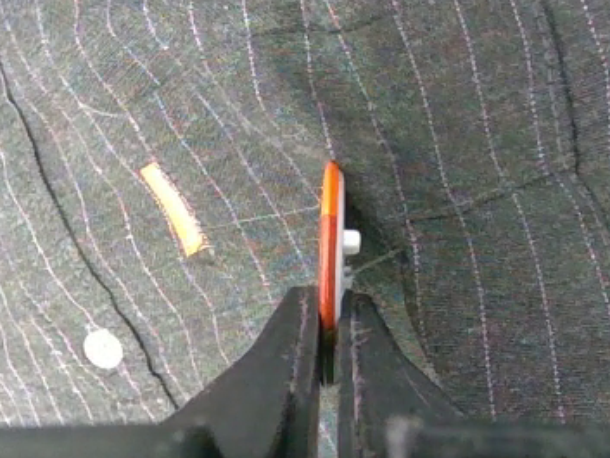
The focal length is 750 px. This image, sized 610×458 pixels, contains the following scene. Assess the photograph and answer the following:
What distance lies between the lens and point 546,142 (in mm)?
117

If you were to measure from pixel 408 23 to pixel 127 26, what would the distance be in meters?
0.07

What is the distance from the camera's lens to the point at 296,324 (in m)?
0.12

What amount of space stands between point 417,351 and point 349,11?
0.219 feet

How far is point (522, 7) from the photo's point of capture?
0.12m

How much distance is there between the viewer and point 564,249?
0.12 meters

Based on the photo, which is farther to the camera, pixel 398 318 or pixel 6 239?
pixel 6 239

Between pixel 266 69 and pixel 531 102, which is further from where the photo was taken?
pixel 266 69

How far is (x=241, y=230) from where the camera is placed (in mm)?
176

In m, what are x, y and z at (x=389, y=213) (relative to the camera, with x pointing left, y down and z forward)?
(-0.017, -0.003, 0.144)

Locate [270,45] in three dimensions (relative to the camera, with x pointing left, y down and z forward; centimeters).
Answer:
(0.7, -3.7, 15.2)

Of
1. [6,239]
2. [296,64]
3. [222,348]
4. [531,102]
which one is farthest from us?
[6,239]

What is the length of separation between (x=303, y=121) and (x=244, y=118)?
1.7cm

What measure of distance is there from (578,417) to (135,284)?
12.4 cm

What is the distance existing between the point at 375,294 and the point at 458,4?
60 millimetres

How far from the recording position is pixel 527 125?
0.12 meters

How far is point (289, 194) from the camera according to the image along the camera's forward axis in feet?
0.54

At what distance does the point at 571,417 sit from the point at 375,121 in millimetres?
62

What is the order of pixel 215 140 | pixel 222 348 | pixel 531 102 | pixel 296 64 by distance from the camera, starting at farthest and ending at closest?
1. pixel 222 348
2. pixel 215 140
3. pixel 296 64
4. pixel 531 102

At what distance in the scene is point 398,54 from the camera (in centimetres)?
13.3

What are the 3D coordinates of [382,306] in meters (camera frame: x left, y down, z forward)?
(-0.016, 0.016, 0.152)

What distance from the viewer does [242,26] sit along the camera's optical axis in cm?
15.5

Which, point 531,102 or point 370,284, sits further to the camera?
point 370,284
